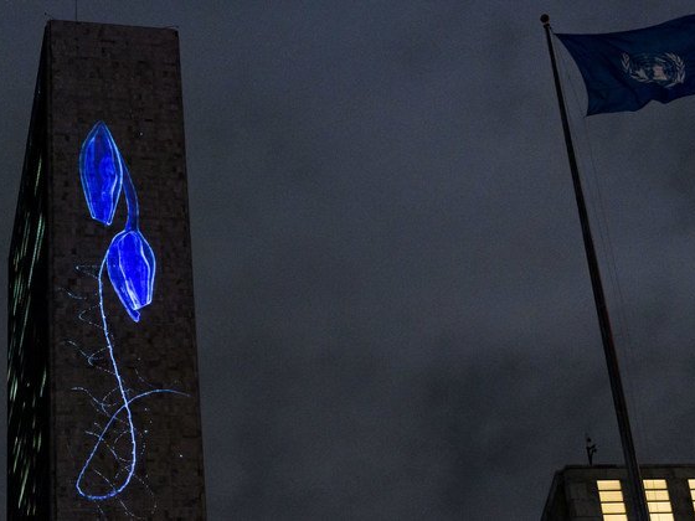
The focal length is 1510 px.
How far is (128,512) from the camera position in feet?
238

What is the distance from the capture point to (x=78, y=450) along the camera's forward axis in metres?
73.2

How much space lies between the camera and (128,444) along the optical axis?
74.2 metres

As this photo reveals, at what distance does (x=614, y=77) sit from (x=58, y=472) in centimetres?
4007

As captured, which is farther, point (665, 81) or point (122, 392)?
point (122, 392)

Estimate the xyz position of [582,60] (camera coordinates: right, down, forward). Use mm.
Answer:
(6637, -5657, 42541)

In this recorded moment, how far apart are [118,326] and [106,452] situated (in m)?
6.91

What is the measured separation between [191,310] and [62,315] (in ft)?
22.0

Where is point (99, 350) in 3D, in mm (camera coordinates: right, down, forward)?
(-12487, 4538, 76104)

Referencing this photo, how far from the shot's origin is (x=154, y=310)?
78.2 m

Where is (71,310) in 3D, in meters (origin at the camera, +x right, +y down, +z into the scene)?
(-14.08, 2.56, 76.92)

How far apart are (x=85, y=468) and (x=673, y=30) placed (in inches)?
1606

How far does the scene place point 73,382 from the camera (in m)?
75.0

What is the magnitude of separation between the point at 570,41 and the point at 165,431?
1533 inches

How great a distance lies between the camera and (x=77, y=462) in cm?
7304

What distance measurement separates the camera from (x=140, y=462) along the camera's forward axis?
244 ft

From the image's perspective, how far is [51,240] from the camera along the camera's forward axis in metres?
78.4

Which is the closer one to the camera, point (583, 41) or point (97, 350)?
point (583, 41)

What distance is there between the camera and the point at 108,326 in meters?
76.9

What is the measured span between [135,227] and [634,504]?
156 feet

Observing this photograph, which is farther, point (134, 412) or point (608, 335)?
point (134, 412)
